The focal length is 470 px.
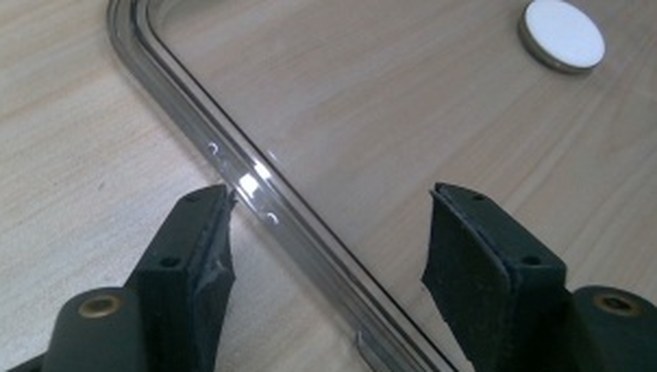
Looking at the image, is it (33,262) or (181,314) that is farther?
(33,262)

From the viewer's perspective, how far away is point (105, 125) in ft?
0.412

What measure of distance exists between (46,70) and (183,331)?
99 millimetres

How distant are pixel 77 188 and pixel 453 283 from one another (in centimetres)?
9.3

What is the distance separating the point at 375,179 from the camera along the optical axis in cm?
14.7

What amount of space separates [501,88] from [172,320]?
155 mm

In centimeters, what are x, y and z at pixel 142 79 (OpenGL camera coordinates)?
(-5.5, 3.2, -13.6)

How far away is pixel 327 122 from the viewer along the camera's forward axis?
15.0 centimetres

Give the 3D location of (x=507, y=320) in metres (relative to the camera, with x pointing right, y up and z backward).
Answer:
(0.027, -0.020, -0.074)

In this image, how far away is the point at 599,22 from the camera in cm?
22.3

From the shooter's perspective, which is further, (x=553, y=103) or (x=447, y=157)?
(x=553, y=103)

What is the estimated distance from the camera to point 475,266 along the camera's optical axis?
8.2cm

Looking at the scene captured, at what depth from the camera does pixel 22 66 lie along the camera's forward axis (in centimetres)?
12.5

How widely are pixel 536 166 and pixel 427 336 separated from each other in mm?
77

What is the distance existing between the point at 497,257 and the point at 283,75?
0.325 feet

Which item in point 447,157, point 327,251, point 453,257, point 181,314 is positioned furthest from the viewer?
point 447,157

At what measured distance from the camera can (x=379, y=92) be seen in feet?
0.533

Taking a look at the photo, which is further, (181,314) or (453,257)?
(453,257)

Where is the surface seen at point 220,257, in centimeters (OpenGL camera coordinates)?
(-2.1, -1.4, -8.9)

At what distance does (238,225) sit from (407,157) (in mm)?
60

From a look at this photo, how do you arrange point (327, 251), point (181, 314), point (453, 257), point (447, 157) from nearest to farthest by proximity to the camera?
point (181, 314) < point (453, 257) < point (327, 251) < point (447, 157)

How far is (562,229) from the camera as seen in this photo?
0.162 metres

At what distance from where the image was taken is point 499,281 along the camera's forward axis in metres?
0.075
